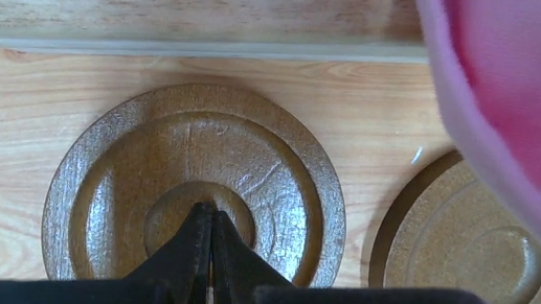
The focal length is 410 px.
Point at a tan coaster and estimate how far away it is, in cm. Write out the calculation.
Pixel: (181, 145)
Edges: (54, 179), (339, 187)
Size in pixels = sqrt((339 - 54)^2 + (187 - 179)^2) = 285 px
Actual size: about 10.2 cm
Depth = focal length * actual size / size in pixels = 410 * 10.2 / 285 = 14.7 cm
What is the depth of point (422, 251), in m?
0.163
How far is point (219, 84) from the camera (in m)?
0.149
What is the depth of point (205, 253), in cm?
9.9
